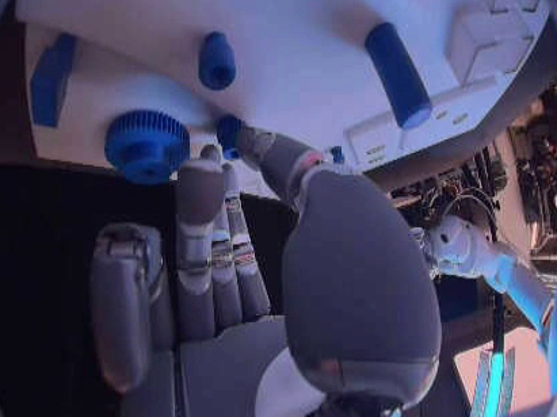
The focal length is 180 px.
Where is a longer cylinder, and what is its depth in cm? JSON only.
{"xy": [399, 73], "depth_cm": 5.4}
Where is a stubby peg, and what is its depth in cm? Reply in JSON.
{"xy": [217, 62], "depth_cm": 5.0}
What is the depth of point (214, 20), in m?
0.048
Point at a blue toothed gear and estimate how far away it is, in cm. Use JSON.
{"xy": [147, 146], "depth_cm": 9.5}
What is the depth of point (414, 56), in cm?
7.3
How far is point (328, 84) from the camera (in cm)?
9.2
